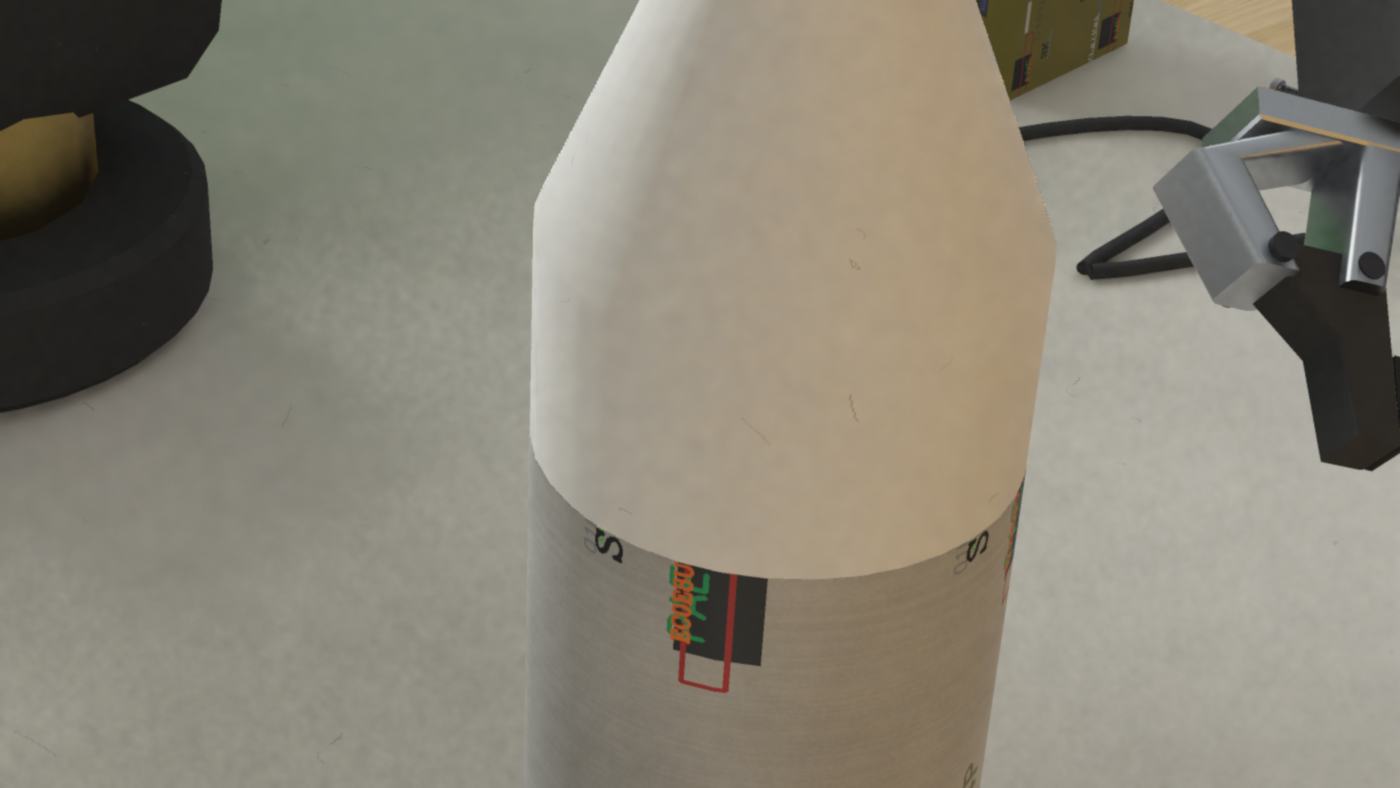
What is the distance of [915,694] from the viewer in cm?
36.6

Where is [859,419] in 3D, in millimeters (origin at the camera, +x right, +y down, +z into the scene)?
(22, 3, 334)

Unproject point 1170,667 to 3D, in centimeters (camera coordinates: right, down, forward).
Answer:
(11.0, 6.4, 57.7)

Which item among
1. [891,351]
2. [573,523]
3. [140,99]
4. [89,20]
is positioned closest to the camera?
[891,351]

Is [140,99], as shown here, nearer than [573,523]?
No

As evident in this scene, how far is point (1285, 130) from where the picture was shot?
382mm

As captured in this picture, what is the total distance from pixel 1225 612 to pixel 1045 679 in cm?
5.5

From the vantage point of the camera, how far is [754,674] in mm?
356

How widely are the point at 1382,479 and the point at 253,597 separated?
0.293 meters

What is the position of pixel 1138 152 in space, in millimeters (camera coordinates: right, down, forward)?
(142, -78, 805)

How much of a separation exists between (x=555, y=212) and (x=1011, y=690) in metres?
0.255

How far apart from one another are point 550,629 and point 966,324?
8.6cm

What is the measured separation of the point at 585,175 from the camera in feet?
1.124

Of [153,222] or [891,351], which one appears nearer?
[891,351]

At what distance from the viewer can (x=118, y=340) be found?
0.651 m

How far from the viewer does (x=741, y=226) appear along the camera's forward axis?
12.84 inches

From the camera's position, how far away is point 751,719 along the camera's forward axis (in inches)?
14.21

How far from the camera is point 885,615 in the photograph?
1.163 ft

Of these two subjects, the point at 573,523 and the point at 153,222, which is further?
the point at 153,222

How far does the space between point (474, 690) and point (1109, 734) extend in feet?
0.469

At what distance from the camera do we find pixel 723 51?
0.325m

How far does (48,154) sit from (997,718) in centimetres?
28.8

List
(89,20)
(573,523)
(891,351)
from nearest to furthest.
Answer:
(891,351) < (573,523) < (89,20)
